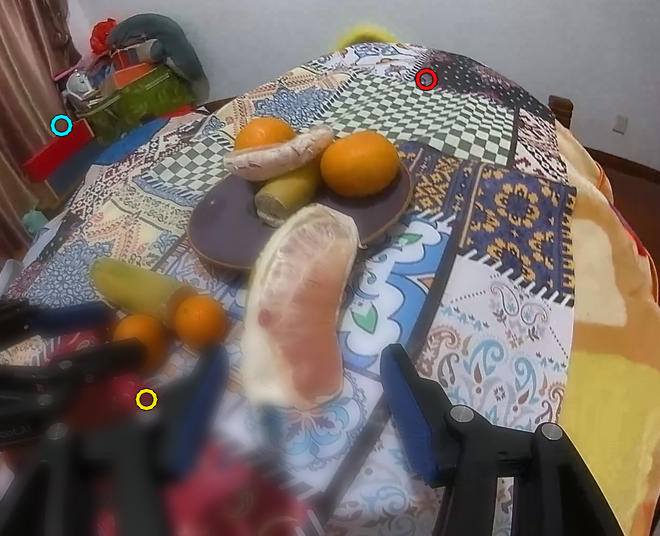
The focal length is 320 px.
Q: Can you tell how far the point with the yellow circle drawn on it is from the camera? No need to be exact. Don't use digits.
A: One hundred sixty-one millimetres.
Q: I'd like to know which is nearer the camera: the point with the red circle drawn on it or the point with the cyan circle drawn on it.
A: The point with the red circle drawn on it.
